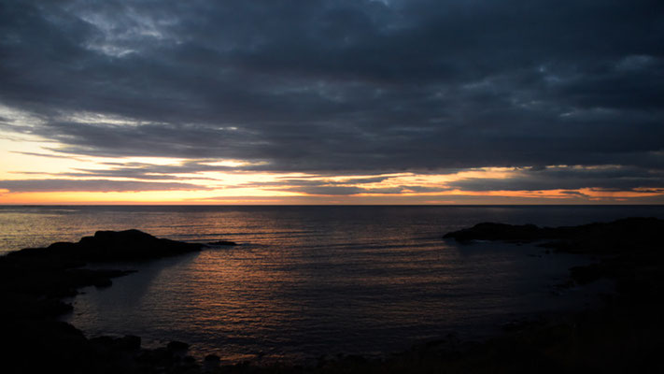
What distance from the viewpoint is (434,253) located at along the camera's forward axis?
62.6 m

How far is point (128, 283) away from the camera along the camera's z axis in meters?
40.4

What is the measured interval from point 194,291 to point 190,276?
855cm

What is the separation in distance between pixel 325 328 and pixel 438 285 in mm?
17432

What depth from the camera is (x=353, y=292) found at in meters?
35.3

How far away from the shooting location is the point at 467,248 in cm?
6931

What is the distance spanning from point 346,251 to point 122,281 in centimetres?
3587

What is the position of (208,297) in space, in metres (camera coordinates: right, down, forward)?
(-12.10, 10.86, 34.47)

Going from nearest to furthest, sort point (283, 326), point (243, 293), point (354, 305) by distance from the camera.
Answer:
point (283, 326), point (354, 305), point (243, 293)

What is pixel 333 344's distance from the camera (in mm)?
22562

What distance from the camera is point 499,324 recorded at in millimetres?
25359

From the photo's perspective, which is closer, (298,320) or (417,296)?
(298,320)

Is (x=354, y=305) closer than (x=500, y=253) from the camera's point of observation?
Yes

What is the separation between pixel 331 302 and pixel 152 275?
88.1 ft

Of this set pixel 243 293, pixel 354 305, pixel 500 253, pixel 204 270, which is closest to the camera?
pixel 354 305

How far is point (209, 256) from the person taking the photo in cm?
6109

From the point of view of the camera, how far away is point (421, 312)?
93.4ft

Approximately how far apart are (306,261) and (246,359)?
34.3m

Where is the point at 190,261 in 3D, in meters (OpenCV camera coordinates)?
(-22.82, 11.94, 56.47)

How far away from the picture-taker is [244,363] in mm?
19359

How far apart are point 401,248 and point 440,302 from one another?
129ft

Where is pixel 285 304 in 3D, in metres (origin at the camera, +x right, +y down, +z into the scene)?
(-4.22, 10.60, 31.75)

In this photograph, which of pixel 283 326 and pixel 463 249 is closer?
pixel 283 326
